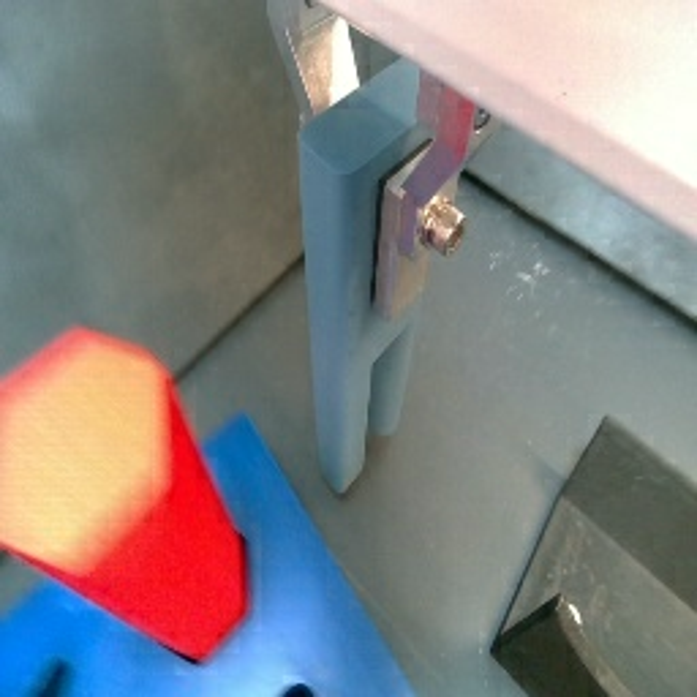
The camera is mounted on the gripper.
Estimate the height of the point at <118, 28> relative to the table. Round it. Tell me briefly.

Its height is 11 cm.

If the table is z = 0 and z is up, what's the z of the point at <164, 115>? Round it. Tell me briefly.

It's 8 cm up.

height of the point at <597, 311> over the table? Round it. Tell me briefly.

It's 0 cm up.

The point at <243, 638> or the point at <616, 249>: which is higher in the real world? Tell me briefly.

It's the point at <243, 638>.

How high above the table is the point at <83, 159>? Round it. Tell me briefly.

It's 9 cm up.

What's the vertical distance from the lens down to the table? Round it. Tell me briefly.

The camera is at 23 cm.

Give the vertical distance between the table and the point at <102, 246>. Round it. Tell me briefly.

It's 6 cm up.

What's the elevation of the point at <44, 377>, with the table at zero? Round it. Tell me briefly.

Its height is 15 cm.

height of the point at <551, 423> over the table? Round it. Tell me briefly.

It's 0 cm up.

